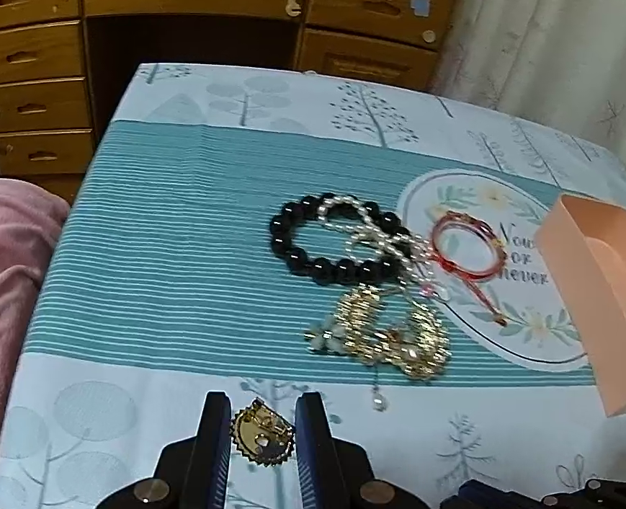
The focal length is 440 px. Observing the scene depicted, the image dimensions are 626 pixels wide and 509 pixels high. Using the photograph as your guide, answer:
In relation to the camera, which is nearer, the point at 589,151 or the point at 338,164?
the point at 338,164

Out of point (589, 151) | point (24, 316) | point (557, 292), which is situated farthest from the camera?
point (589, 151)

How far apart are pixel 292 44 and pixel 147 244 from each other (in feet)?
2.787

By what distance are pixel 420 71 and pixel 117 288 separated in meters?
0.985

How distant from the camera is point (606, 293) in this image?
26.5 cm

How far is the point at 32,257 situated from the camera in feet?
1.461

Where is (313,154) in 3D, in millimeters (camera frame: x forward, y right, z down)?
(364, 2, -83)

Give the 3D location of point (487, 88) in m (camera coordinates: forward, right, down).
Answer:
(0.844, 0.375, -0.354)

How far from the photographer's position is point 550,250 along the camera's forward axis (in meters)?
0.332

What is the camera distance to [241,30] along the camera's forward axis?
0.923 m

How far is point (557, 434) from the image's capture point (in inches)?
9.13

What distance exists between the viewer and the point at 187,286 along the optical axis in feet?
0.828

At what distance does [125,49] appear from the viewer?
965 millimetres

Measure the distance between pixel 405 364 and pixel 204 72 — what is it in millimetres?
364

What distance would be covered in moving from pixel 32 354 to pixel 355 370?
0.587 feet

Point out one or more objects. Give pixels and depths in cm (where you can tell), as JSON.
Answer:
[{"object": "black bead bracelet", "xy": [333, 238]}, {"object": "pearl strand", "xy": [369, 225]}, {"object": "red cord bracelet", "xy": [470, 246]}, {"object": "open pink rectangular box", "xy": [618, 303], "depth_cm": 25.4}]

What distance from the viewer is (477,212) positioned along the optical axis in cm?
35.9

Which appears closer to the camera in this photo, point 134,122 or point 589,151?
point 134,122
